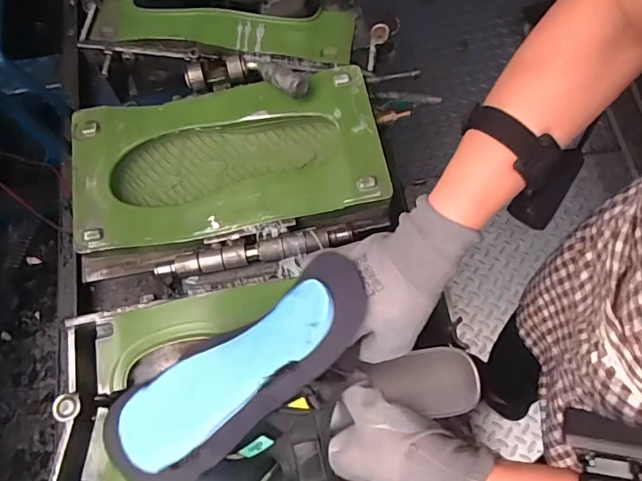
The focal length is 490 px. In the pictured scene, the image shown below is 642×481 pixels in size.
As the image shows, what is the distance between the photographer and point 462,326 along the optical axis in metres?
0.779

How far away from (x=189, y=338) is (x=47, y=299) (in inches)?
43.85

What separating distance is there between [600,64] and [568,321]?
328 millimetres

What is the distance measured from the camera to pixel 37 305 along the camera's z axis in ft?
4.565

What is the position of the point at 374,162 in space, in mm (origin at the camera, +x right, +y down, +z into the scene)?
(62, -91, 568)

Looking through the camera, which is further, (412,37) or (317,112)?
(412,37)

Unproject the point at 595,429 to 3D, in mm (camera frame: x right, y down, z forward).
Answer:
(203, 139, 362)

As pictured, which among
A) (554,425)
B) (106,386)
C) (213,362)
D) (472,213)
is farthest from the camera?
(554,425)

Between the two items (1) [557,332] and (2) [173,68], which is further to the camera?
(2) [173,68]

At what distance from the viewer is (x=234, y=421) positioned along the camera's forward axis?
398 millimetres

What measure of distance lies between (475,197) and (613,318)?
0.451 ft

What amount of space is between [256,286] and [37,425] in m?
1.100

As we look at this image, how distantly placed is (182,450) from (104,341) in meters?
0.170

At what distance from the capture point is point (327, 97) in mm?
604

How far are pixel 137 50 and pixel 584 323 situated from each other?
65.1 centimetres

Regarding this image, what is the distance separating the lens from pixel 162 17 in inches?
26.55

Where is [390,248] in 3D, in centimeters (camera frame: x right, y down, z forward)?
(5.8, 0.7, 40.7)

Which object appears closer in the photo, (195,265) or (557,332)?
(195,265)

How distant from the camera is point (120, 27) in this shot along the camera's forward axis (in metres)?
0.682

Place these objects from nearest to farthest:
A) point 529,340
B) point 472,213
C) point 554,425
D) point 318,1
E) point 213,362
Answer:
1. point 472,213
2. point 213,362
3. point 554,425
4. point 529,340
5. point 318,1

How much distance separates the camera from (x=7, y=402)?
50.56 inches

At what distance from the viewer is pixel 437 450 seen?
0.375 metres

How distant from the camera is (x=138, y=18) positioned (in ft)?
2.240
